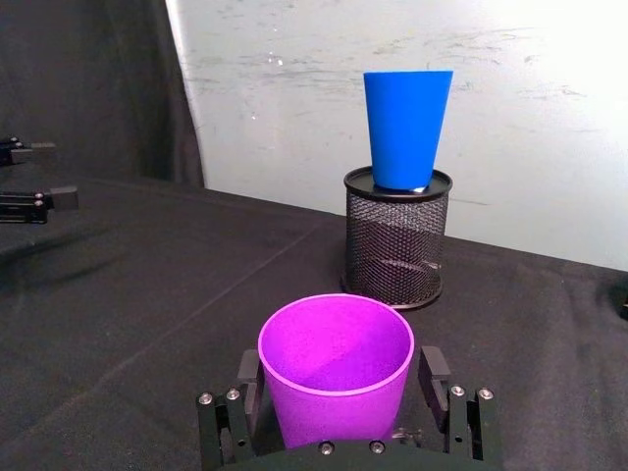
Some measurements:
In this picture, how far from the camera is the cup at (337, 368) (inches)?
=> ~6.8 in
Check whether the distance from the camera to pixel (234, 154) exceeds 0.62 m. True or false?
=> True
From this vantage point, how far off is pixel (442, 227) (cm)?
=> ~30.3 cm
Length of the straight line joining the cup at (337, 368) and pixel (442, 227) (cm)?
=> ~17.2 cm
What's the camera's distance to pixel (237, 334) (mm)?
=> ~292 mm
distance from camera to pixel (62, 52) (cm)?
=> ~72.7 cm
